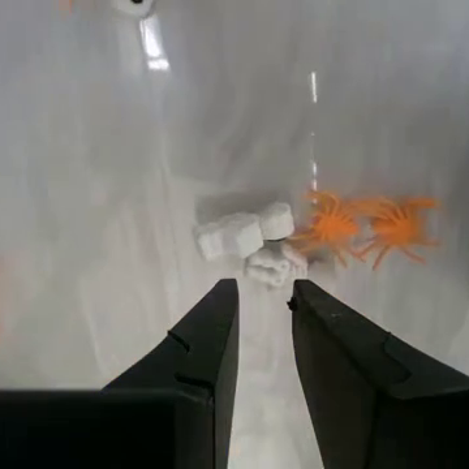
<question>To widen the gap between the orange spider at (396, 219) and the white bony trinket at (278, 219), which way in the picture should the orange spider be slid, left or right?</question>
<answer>right</answer>
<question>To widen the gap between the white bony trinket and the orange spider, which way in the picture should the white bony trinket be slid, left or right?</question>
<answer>left</answer>
